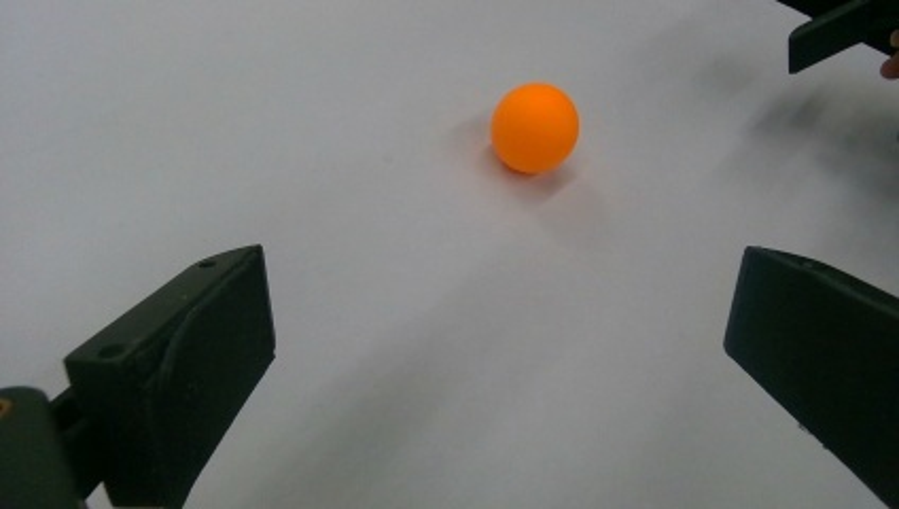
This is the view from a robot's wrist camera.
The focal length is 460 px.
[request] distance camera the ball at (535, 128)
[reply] 19.7cm.
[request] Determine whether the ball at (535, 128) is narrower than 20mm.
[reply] No.
